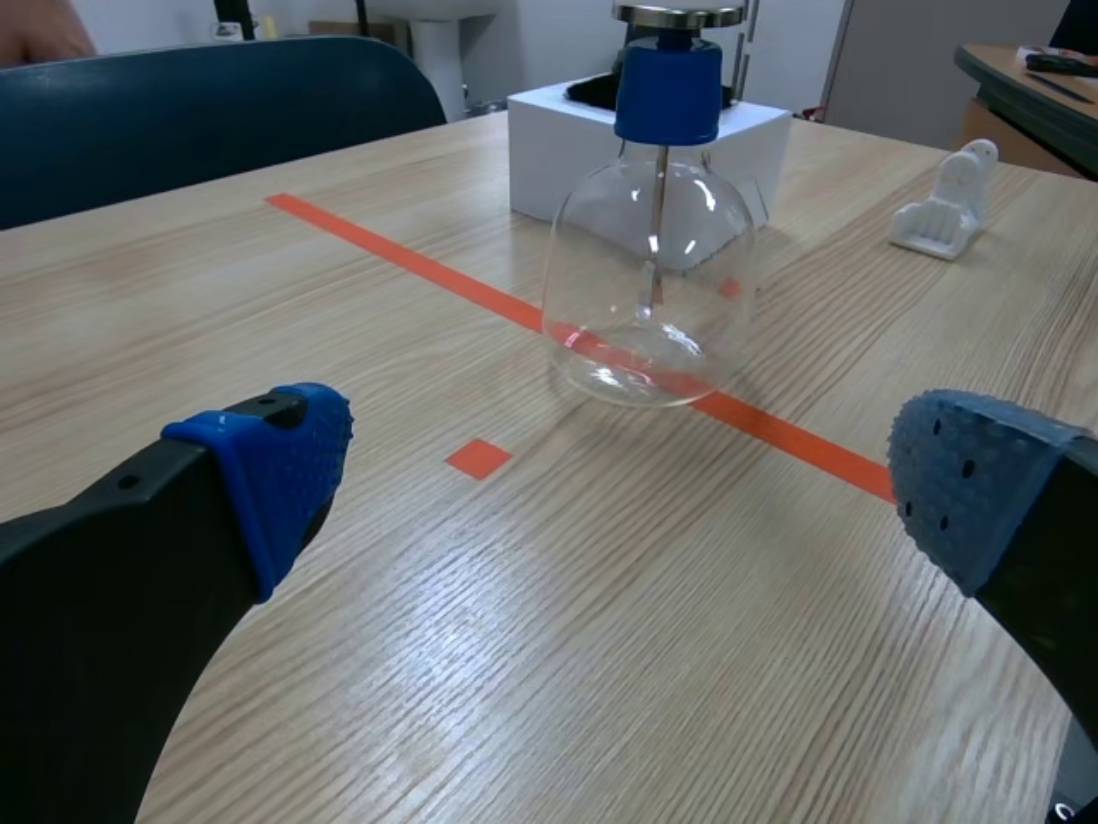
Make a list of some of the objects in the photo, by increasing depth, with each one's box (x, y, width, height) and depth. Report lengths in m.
clear glass bottle: [542, 142, 213, 265], 0.269 m
white box: [508, 81, 283, 146], 0.443 m
white plastic holder: [889, 141, 109, 120], 0.458 m
dark blue chair: [0, 36, 446, 194], 0.501 m

